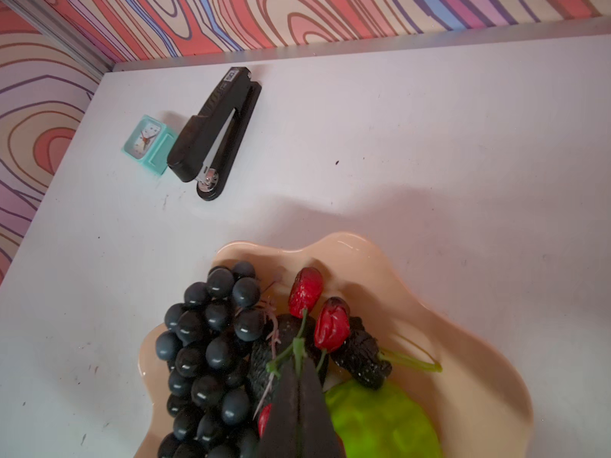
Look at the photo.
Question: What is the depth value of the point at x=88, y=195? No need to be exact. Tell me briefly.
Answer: Measured from the camera, the point at x=88, y=195 is 0.40 metres away.

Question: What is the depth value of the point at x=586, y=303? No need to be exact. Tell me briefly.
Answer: Measured from the camera, the point at x=586, y=303 is 0.17 metres away.

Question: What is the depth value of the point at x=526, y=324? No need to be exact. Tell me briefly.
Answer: Measured from the camera, the point at x=526, y=324 is 0.17 metres away.

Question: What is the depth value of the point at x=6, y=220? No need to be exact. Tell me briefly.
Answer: Measured from the camera, the point at x=6, y=220 is 0.46 metres away.

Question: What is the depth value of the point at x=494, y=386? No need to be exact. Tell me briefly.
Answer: Measured from the camera, the point at x=494, y=386 is 0.12 metres away.

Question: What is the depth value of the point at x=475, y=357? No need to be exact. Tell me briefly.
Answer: Measured from the camera, the point at x=475, y=357 is 0.13 metres away.

